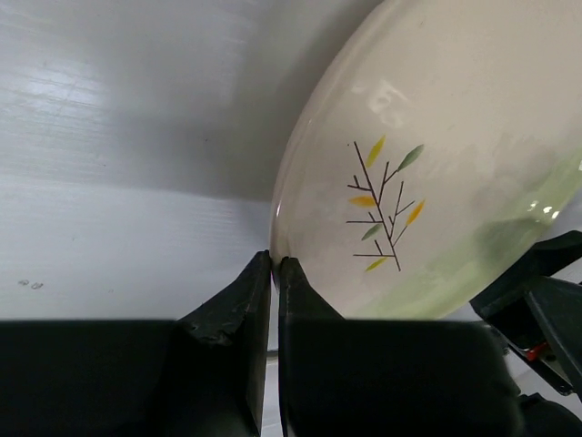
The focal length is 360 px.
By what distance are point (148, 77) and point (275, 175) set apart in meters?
0.06

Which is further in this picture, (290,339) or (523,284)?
(523,284)

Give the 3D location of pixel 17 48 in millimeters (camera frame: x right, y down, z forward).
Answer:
(-75, -47, 97)

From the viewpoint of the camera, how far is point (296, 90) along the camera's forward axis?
0.13 metres

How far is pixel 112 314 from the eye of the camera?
0.18 metres

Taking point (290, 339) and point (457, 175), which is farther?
point (457, 175)

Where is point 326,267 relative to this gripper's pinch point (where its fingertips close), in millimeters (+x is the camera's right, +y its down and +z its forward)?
(25, 7, 40)

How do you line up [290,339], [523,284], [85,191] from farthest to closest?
[523,284]
[85,191]
[290,339]

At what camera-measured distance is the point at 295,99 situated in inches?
5.35

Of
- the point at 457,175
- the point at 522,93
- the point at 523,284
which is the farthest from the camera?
the point at 523,284

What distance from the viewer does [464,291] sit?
0.836 ft

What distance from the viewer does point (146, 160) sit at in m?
0.13

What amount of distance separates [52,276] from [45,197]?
4.4 cm

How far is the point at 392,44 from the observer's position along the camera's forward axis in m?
0.13

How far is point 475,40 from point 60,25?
144 mm

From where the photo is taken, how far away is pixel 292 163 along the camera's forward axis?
14.7 centimetres

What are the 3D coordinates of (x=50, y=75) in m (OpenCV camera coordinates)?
(-0.071, -0.043, 0.104)

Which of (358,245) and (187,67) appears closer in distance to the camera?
(187,67)

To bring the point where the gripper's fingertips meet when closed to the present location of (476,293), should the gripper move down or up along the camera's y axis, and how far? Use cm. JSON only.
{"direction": "down", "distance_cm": 3.5}

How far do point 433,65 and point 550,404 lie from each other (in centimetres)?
36.9

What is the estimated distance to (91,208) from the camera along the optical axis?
0.14 m

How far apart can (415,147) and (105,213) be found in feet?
0.45

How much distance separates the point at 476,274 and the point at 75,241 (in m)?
0.25

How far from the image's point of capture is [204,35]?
0.11 metres

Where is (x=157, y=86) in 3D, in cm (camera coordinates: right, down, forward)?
(-4.4, -4.4, 11.6)

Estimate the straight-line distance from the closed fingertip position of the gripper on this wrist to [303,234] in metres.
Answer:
0.03

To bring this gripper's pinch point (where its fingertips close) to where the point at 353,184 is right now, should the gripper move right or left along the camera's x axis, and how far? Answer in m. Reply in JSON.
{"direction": "right", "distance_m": 0.035}
